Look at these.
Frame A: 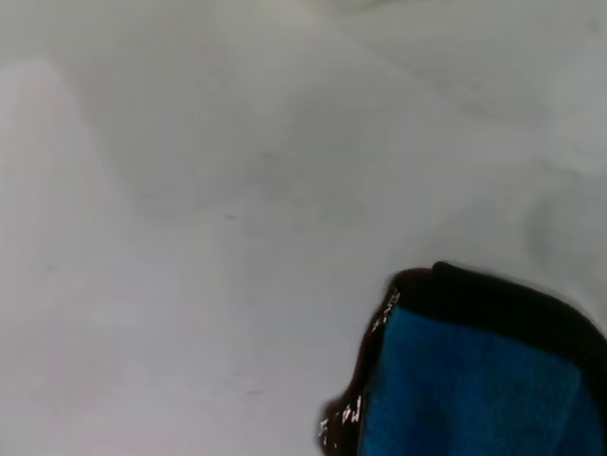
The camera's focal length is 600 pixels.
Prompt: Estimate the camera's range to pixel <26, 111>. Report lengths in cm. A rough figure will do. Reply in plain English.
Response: That's 22 cm.

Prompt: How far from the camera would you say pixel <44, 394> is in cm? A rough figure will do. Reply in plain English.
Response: Around 21 cm.

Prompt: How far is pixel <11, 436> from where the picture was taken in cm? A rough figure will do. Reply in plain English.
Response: It's 20 cm away.

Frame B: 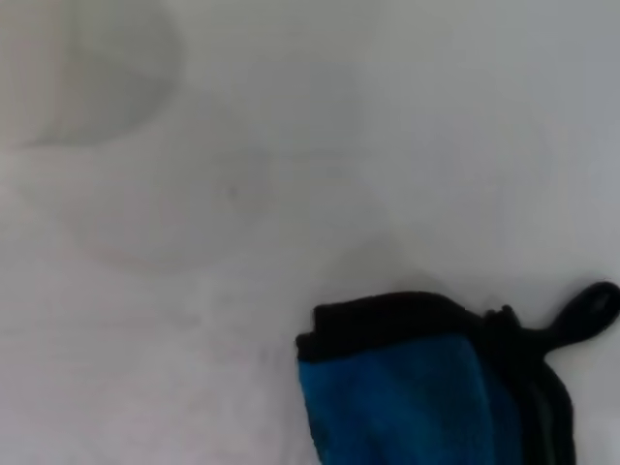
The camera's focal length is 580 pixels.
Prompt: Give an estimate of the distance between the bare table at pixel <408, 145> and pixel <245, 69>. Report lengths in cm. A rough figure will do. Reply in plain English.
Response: Around 7 cm, point to point.

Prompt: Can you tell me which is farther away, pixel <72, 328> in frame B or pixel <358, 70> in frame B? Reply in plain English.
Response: I think pixel <358, 70> in frame B.

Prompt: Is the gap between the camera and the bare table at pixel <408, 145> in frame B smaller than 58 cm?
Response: Yes

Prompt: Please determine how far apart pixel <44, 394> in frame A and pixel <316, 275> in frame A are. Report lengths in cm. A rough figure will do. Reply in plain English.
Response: That's roughly 10 cm.

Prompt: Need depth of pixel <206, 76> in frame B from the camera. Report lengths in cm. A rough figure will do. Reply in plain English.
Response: That's 23 cm.

